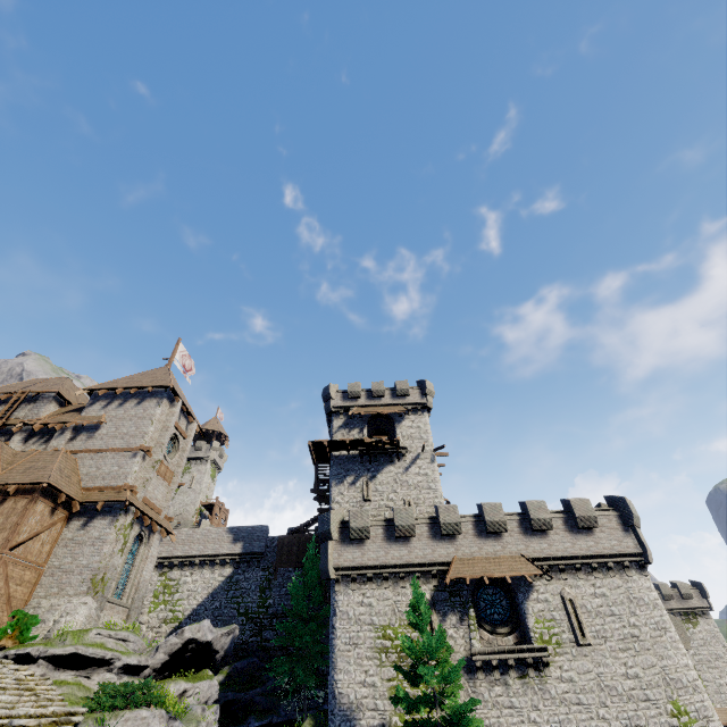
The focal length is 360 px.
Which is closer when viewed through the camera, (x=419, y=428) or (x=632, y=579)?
(x=632, y=579)

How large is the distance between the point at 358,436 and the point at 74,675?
78.2ft

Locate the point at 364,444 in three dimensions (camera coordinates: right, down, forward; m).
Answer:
(0.05, 7.55, 33.78)

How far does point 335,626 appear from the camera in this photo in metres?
21.2

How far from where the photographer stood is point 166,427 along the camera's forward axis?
27875 mm

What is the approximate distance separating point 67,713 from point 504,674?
64.5ft

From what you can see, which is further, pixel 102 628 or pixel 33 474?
pixel 33 474

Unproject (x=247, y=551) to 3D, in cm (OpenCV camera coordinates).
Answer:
(-1143, 1846, 3569)

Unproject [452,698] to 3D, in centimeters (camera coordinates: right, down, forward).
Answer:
(415, 1556, 1691)

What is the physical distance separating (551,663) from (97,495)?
28.5 meters

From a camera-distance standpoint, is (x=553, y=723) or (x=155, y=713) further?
(x=553, y=723)

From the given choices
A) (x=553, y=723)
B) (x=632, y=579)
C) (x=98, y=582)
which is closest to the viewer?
(x=553, y=723)

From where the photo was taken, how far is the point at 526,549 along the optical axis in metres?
23.2

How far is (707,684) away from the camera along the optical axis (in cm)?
4288

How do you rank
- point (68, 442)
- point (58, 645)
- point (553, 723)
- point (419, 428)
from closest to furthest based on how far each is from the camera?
point (58, 645) → point (553, 723) → point (68, 442) → point (419, 428)

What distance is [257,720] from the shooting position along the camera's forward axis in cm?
2414

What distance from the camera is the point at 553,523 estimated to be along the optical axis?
24266 mm

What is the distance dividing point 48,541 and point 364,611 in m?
18.7

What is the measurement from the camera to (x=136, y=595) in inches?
924

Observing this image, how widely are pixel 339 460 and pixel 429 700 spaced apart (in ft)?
63.5

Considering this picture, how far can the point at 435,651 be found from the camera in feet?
56.0

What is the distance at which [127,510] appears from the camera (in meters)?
23.2

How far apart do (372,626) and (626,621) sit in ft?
48.1
